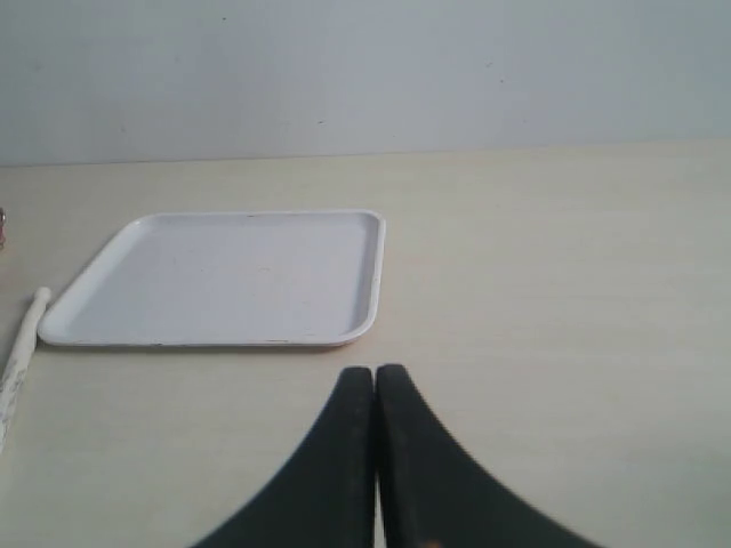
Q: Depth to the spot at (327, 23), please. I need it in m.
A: 0.598 m
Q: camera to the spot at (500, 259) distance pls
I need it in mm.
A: 481 mm
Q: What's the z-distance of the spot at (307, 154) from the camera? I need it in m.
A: 0.696 m
